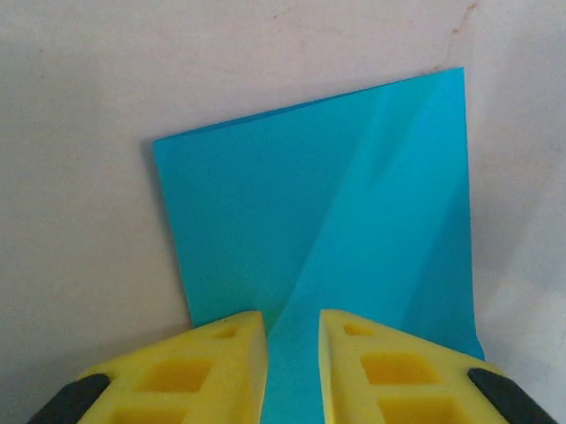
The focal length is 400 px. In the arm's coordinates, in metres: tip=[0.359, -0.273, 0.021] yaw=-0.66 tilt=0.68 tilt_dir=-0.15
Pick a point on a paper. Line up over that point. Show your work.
Paper: at (310, 207)
Spot straight below the gripper: (277, 323)
Offset right in the image: about 0.010 m
Offset up in the image: about 0.028 m
Image right, in the arm's axes = (cos(yaw), sin(yaw)) = (cos(-0.66), sin(-0.66)) = (0.790, -0.613)
Image up, in the arm's axes = (-sin(yaw), cos(yaw)) = (0.613, 0.790)
Move = offset right * image right + offset up * image up = 0.010 * (0.790, -0.613) + 0.028 * (0.613, 0.790) = (0.025, 0.016) m
New position = tip + move = (0.359, -0.273) + (0.025, 0.016) = (0.384, -0.257) m
Length of the move = sqrt(0.025^2 + 0.016^2) = 0.030 m
Lined up already (within 0.02 m)? 0.030 >= 0.02, so no
